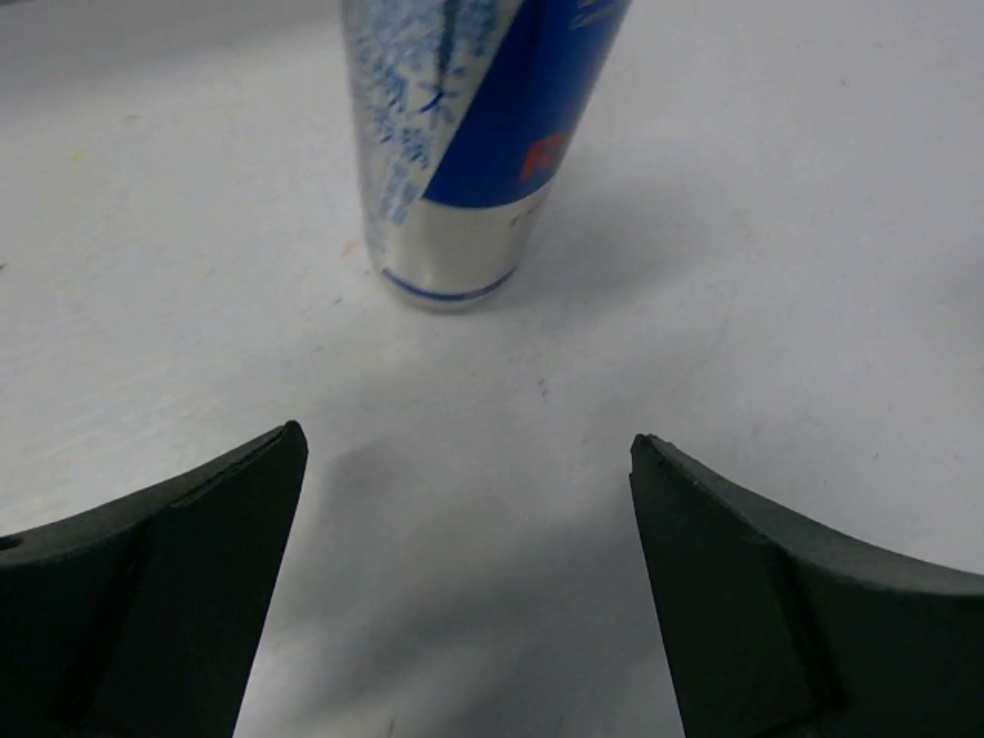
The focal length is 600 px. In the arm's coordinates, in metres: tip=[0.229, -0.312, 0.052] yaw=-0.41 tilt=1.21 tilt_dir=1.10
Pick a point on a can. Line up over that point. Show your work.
Can: at (472, 88)
Spot straight below the gripper: (449, 468)
Error right in the image ≈ -0.009 m (measured parallel to the ground, though from here the point appears right of the landing spot)
Error up in the image ≈ 0.049 m
Image right, in the arm's axes = (cos(yaw), sin(yaw)) = (cos(-0.41), sin(-0.41)) = (0.917, -0.399)
Image up, in the arm's axes = (-sin(yaw), cos(yaw)) = (0.399, 0.917)
Move = error right · image right + error up · image up = -0.009 · (0.917, -0.399) + 0.049 · (0.399, 0.917) = (0.011, 0.049) m
New position = tip + move = (0.229, -0.312) + (0.011, 0.049) = (0.240, -0.263) m
Distance to move = √(0.011² + 0.049²) = 0.050 m
Lined up before moving (within 0.02 m)? 0.050 ≥ 0.02, so no
